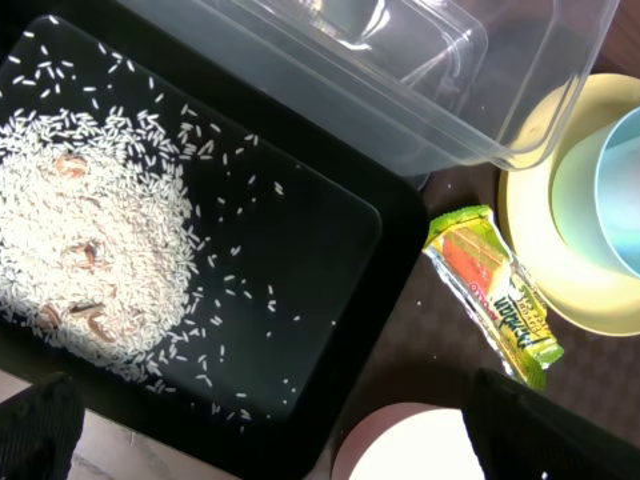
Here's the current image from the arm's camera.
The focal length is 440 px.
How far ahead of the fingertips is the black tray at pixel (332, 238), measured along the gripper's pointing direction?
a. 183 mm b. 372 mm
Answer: a
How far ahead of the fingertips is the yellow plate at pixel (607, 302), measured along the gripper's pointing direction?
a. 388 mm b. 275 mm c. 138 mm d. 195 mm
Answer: d
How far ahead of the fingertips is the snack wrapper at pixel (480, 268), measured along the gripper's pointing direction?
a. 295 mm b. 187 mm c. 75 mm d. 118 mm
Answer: b
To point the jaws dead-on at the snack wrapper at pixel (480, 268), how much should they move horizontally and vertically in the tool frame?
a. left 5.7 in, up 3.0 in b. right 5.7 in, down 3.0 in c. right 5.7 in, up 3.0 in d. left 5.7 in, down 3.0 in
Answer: b
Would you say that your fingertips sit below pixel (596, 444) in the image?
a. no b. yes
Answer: a
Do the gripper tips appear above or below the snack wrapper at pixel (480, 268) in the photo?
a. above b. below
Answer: b
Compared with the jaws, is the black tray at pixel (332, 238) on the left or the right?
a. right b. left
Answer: a
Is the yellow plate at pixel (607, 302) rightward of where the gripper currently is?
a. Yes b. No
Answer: a
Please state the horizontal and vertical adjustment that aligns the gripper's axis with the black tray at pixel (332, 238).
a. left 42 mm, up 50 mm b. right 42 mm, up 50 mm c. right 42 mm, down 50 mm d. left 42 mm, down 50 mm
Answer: c
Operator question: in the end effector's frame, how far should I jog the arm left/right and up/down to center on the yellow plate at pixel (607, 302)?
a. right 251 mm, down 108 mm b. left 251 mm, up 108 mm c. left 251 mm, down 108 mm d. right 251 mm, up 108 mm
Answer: a
